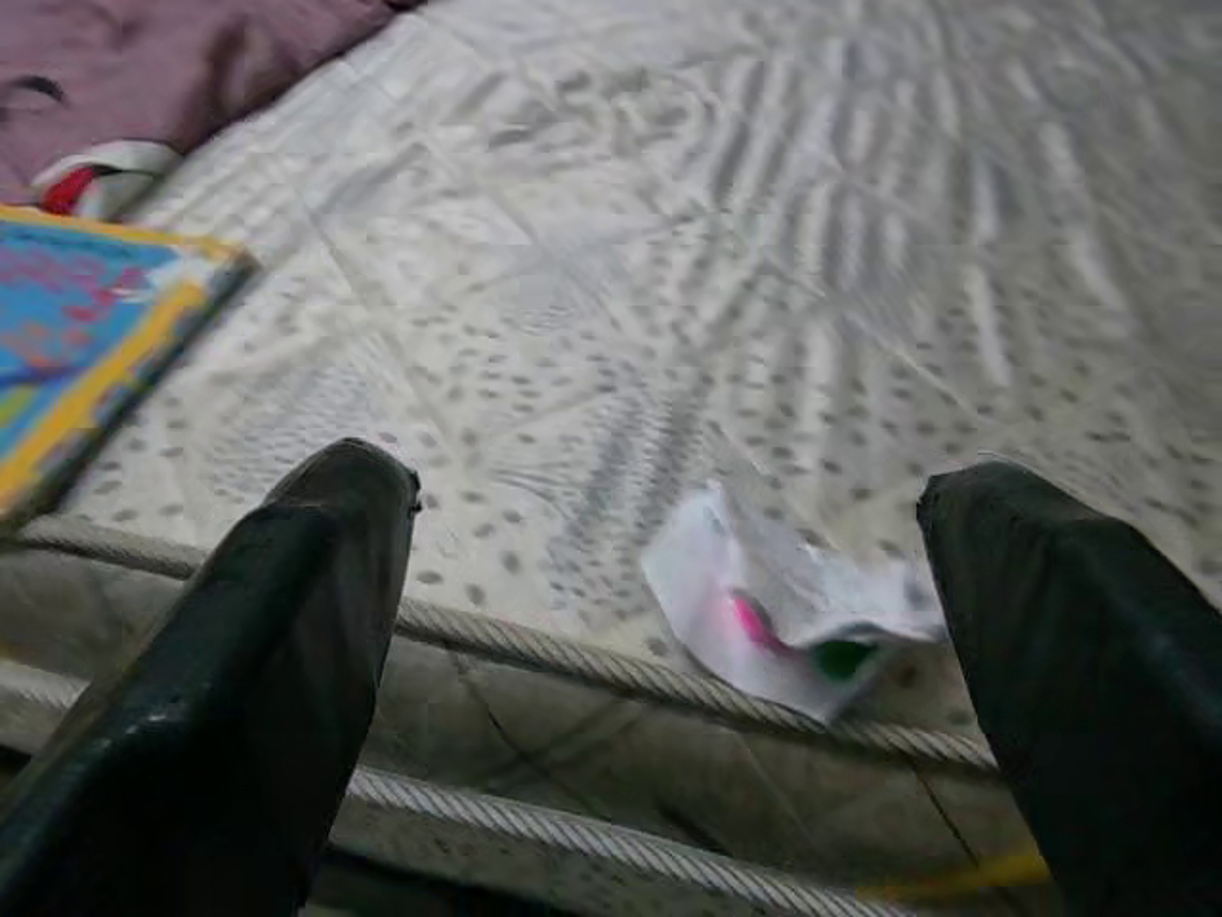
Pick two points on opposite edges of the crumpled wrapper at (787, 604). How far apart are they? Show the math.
Actual span: about 8.5 cm
Edges: (653, 535), (889, 657)
Span in the image = sqrt((889 - 653)^2 + (657 - 535)^2) = 266 px
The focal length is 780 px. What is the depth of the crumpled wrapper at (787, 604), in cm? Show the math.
Depth = focal length * actual span / span in the image = 780 * 8.5 / 266 = 24.9 cm
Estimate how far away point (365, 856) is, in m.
0.390
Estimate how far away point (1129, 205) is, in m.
0.447
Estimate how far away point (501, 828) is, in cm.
27.5
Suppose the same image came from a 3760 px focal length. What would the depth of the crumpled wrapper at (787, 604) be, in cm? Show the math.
Depth = focal length * actual span / span in the image = 3760 * 8.5 / 266 = 120.2 cm
